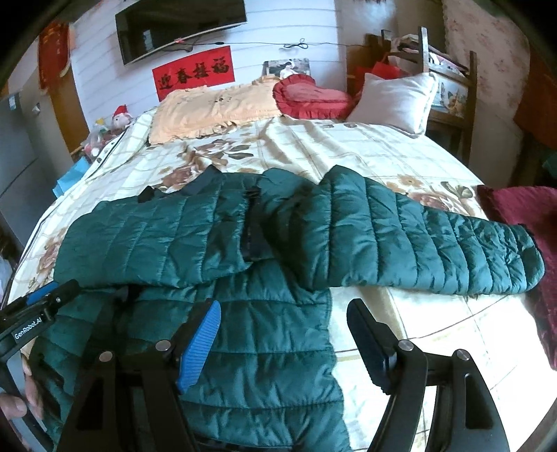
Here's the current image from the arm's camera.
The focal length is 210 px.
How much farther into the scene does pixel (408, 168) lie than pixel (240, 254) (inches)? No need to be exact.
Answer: about 7 in
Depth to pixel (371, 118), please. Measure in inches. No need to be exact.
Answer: about 26 in
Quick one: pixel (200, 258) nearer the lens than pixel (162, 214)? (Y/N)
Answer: Y
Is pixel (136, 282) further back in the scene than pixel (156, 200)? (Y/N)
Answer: N
